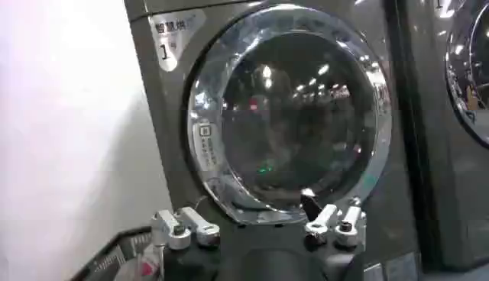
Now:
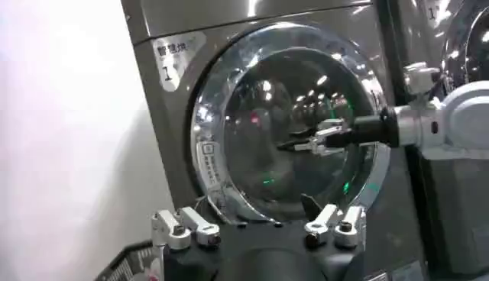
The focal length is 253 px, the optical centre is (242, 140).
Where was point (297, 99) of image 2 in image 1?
[297, 88]
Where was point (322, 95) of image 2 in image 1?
[323, 86]
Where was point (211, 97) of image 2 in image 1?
[209, 80]
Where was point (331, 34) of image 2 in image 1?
[336, 19]
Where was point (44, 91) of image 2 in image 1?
[37, 72]
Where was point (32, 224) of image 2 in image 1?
[23, 208]
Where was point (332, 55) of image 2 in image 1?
[335, 41]
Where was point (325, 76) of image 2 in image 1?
[326, 65]
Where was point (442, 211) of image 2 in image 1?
[438, 204]
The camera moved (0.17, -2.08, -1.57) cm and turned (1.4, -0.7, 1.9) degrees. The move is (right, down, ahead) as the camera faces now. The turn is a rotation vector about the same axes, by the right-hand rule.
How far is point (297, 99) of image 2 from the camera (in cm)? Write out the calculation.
In image 1: (297, 88)
Lens distortion: small
Corrected for the turn = (297, 88) rotated by (-1.4, 0.7, -1.9) degrees = (298, 92)
Shift in y = 92 - 99 = -7 px, too small to triangulate
Depth by eye: about 65.5 cm
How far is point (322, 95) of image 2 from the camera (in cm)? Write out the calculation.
In image 1: (323, 86)
Lens distortion: small
Corrected for the turn = (323, 86) rotated by (-1.4, 0.7, -1.9) degrees = (324, 90)
Shift in y = 90 - 95 = -5 px, too small to triangulate
Depth by eye: about 66.8 cm
